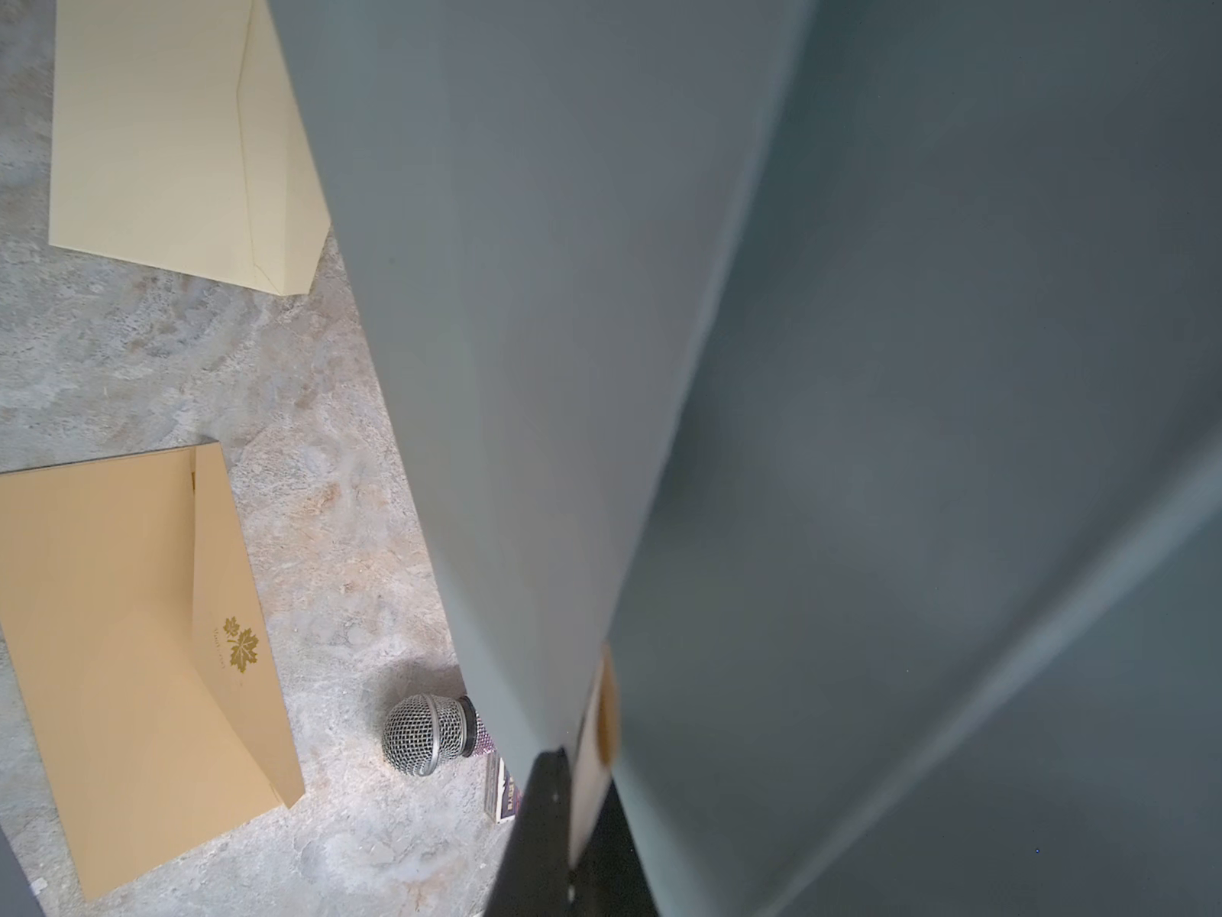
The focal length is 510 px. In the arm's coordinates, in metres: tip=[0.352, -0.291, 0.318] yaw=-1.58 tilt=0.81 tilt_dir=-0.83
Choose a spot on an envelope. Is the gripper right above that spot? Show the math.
Envelope: at (111, 545)
Spot straight below the gripper: (293, 583)
Error right in the picture ≈ -0.089 m
Error up in the picture ≈ 0.026 m
Picture right, in the arm's axes = (cos(yaw), sin(yaw)) = (cos(-1.58), sin(-1.58)) = (-0.009, -1.000)
Picture up, in the arm's axes = (-sin(yaw), cos(yaw)) = (1.000, -0.009)
Move = error right × picture right + error up × picture up = -0.089 × (-0.009, -1.000) + 0.026 × (1.000, -0.009) = (0.027, 0.089) m
Goal = tip + move = (0.352, -0.291) + (0.027, 0.089) = (0.379, -0.202) m
Length of the move = √(0.027² + 0.089²) = 0.093 m
Lined up (within 0.02 m)? 0.093 ≥ 0.02, so no
